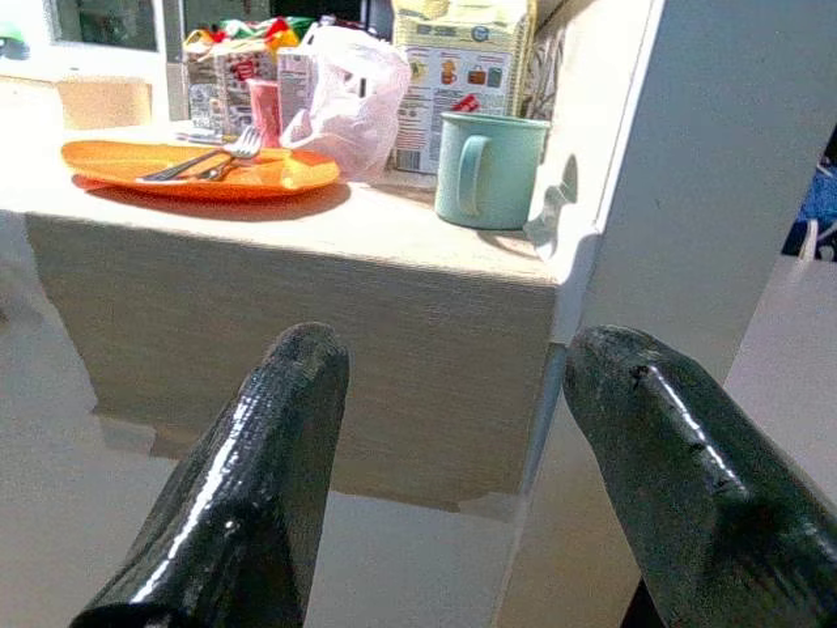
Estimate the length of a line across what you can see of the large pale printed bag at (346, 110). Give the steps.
Actual size ≈ 11.9 cm
Edge pixels: (332, 156), (371, 36)
Size in pixels = √((371 - 332)² + (156 - 36)²) = 126 px
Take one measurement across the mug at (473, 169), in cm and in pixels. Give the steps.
Actual size ≈ 7.2 cm
Edge pixels: (439, 167), (533, 175)
Size in pixels = √((533 - 439)² + (175 - 167)²) = 94 px
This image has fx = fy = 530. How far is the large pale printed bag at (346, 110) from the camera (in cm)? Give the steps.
Depth = focal length × actual size / size in pixels = 530 × 11.9 / 126 = 50.1 cm
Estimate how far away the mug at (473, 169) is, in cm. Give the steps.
Depth = focal length × actual size / size in pixels = 530 × 7.2 / 94 = 40.6 cm
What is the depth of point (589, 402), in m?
0.094
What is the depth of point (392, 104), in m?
0.533
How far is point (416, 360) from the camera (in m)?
0.337
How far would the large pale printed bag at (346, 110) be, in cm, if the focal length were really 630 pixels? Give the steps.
Depth = focal length × actual size / size in pixels = 630 × 11.9 / 126 = 59.5 cm
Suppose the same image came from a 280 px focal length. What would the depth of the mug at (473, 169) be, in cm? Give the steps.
Depth = focal length × actual size / size in pixels = 280 × 7.2 / 94 = 21.4 cm
